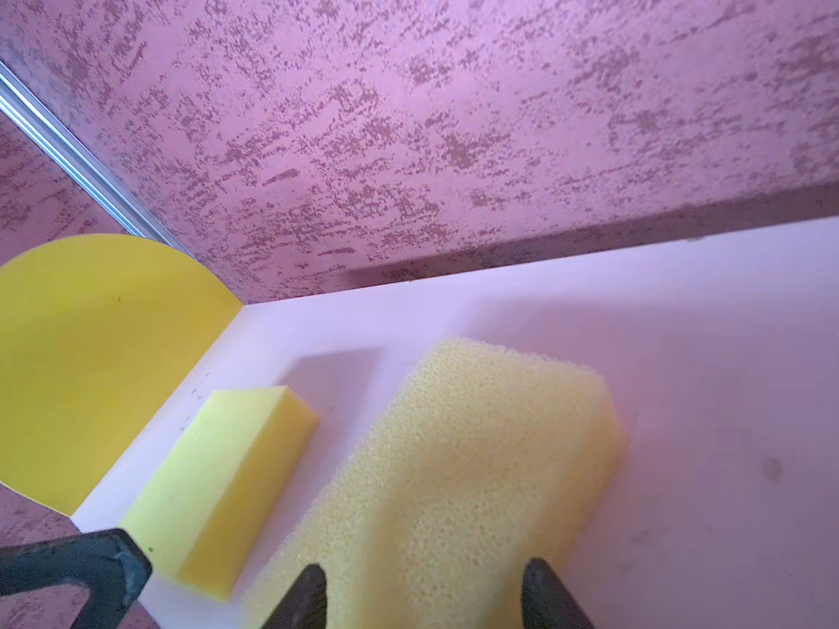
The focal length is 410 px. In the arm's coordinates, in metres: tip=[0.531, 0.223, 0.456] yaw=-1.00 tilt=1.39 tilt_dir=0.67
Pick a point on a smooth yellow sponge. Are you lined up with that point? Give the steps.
Smooth yellow sponge: at (232, 467)
Going straight down, the gripper lands at: (458, 625)
Error right in the image ≈ -0.093 m
Error up in the image ≈ 0.070 m
Image right, in the arm's axes = (cos(yaw), sin(yaw)) = (cos(-1.00), sin(-1.00)) = (0.540, -0.841)
Image up, in the arm's axes = (-sin(yaw), cos(yaw)) = (0.841, 0.540)
Move = error right × image right + error up × image up = -0.093 × (0.540, -0.841) + 0.070 × (0.841, 0.540) = (0.009, 0.116) m
Goal = tip + move = (0.531, 0.223) + (0.009, 0.116) = (0.540, 0.339) m
Distance to move = √(0.009² + 0.116²) = 0.116 m
Lined up (within 0.02 m)? 0.116 ≥ 0.02, so no
